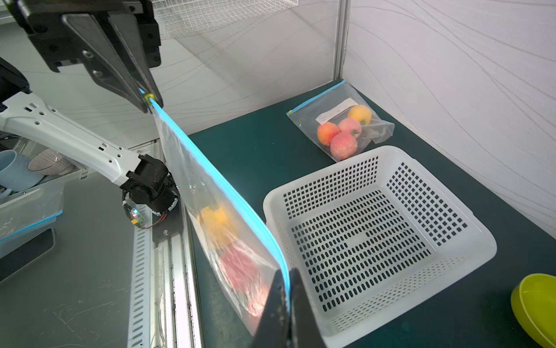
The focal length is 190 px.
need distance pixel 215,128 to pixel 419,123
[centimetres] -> 72.4
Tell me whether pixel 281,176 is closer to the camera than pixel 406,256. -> No.
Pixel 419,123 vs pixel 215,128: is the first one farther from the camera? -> No.
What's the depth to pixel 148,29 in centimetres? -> 19.8
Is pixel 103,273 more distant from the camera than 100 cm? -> No.
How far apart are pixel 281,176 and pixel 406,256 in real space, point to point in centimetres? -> 35.3
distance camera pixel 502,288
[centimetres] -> 37.3
